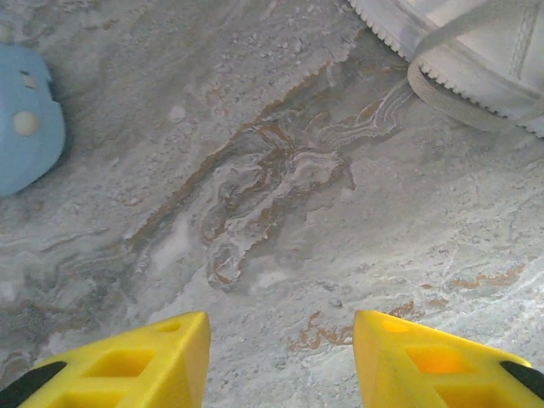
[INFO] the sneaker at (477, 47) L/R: Right.
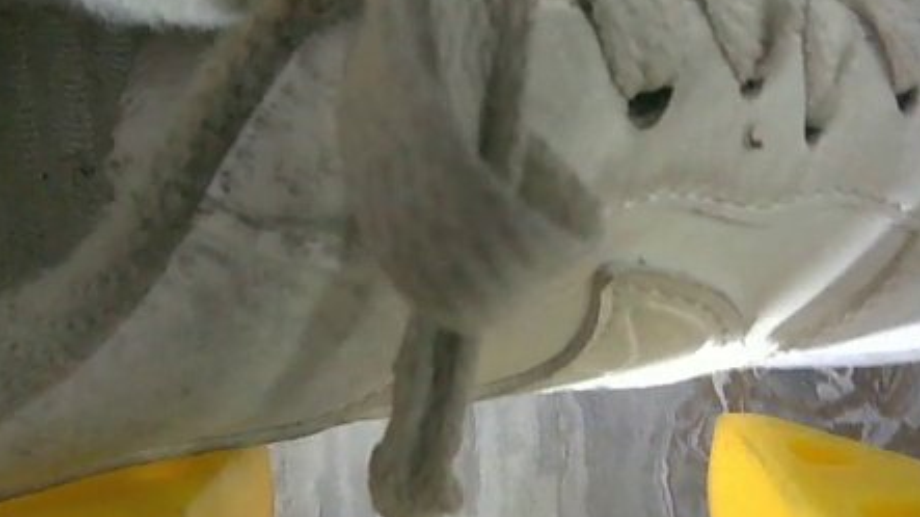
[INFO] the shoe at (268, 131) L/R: Left.
